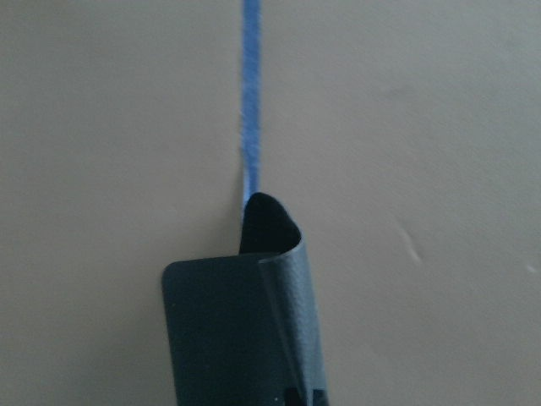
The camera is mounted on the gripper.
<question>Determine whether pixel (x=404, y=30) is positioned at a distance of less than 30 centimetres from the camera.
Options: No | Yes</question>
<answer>Yes</answer>
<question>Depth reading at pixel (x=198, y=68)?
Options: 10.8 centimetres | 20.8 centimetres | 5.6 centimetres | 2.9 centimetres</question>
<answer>20.8 centimetres</answer>
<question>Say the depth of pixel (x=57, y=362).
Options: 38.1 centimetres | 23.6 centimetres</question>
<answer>23.6 centimetres</answer>
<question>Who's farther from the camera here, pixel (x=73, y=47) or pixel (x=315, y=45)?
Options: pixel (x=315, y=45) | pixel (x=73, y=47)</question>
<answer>pixel (x=73, y=47)</answer>
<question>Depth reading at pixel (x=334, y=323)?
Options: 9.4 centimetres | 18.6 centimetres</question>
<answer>18.6 centimetres</answer>
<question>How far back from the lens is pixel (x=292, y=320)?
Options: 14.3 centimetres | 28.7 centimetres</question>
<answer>14.3 centimetres</answer>
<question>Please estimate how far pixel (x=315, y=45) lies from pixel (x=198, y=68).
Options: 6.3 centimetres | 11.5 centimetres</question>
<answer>6.3 centimetres</answer>
